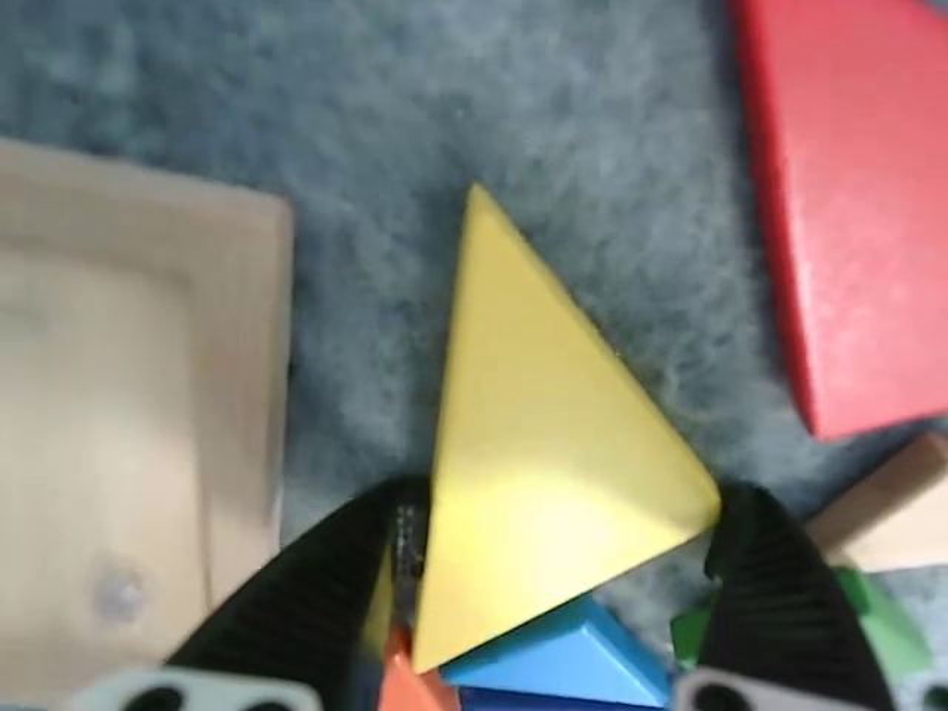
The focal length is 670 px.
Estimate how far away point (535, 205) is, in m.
0.086
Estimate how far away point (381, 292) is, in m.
0.094
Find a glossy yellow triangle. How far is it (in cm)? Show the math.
Position in the image: (526, 430)
Opposite edges: (438, 426), (698, 459)
Span in pixels = √((698 - 438)² + (459 - 426)²) = 262 px
Physical span ≈ 4.0 cm
Depth = focal length · physical span / span in pixels = 670 · 4.0 / 262 = 10.2 cm
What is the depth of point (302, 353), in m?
0.100
